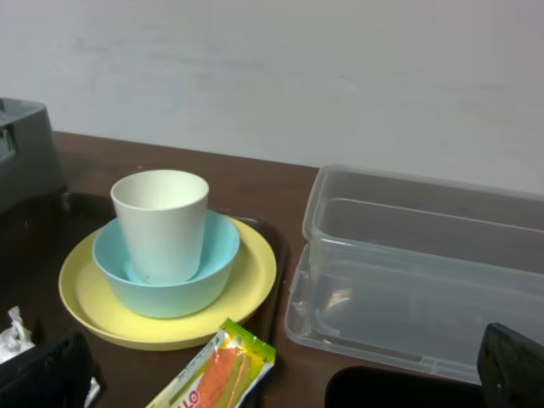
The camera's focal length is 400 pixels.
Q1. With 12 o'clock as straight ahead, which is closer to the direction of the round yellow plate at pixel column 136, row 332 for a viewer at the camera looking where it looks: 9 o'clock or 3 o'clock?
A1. 9 o'clock.

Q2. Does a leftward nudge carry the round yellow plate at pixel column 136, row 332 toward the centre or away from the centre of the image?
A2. Away from the centre.

